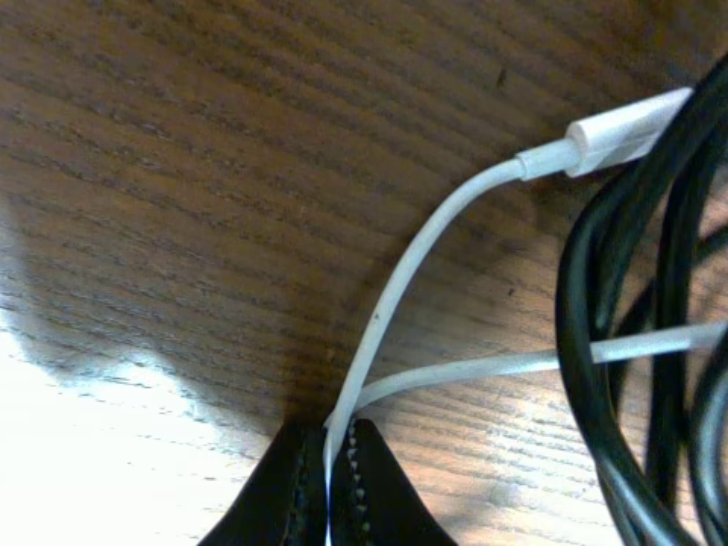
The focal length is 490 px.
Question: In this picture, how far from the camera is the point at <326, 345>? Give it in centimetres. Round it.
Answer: 8 cm

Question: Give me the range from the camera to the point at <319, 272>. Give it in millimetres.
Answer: 77 mm

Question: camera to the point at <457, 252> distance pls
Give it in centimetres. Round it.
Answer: 8 cm

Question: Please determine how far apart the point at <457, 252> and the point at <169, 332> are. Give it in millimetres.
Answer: 48 mm

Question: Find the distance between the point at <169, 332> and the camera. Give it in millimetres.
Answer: 74 mm

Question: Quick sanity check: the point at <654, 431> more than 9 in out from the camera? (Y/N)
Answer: N

